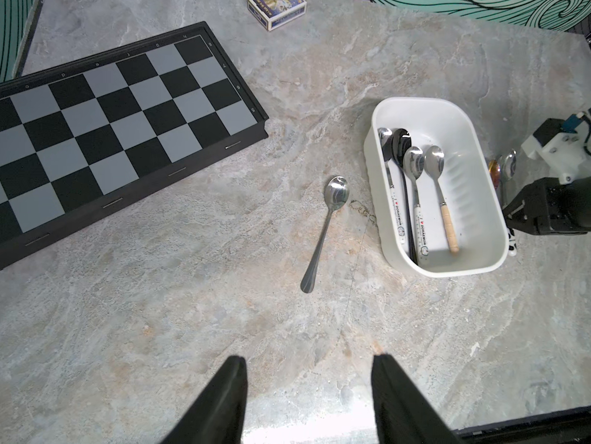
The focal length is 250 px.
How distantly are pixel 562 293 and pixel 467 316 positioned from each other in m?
0.174

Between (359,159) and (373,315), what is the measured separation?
0.223 m

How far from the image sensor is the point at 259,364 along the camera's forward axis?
29.9 centimetres

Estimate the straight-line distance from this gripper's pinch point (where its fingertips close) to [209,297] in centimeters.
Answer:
24.8

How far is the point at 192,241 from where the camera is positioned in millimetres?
331

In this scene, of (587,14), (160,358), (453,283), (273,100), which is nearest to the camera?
(160,358)

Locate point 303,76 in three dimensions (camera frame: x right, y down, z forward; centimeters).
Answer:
(1.5, -23.3, 43.1)

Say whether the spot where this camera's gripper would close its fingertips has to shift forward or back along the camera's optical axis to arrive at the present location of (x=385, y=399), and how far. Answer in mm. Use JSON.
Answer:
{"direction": "back", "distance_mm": 17}

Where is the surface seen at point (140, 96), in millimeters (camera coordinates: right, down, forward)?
(-199, -153, 337)

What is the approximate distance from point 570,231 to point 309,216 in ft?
1.087

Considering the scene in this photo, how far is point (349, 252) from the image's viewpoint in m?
0.349

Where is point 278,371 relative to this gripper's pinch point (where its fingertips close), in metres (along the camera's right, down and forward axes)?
(-0.025, 0.117, 0.204)

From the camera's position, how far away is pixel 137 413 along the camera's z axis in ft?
0.901

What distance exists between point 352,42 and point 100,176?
0.461m

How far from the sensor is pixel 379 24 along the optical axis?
0.493 meters

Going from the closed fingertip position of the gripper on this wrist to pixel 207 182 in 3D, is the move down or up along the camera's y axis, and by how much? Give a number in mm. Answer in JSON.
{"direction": "up", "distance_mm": 103}

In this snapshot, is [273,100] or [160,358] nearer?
[160,358]

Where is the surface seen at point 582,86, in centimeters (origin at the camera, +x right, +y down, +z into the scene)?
(63.5, -28.0, 51.3)

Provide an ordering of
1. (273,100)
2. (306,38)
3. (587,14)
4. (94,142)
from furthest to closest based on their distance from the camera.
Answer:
(587,14) > (306,38) > (273,100) > (94,142)

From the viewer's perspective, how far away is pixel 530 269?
36.6cm

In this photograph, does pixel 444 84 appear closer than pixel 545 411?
No

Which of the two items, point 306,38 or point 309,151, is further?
point 306,38

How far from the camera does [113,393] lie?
0.278m

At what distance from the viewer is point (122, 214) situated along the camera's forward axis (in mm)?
333

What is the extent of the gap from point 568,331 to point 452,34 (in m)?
0.558

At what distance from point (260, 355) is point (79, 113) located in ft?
1.160

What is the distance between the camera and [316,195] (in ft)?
1.210
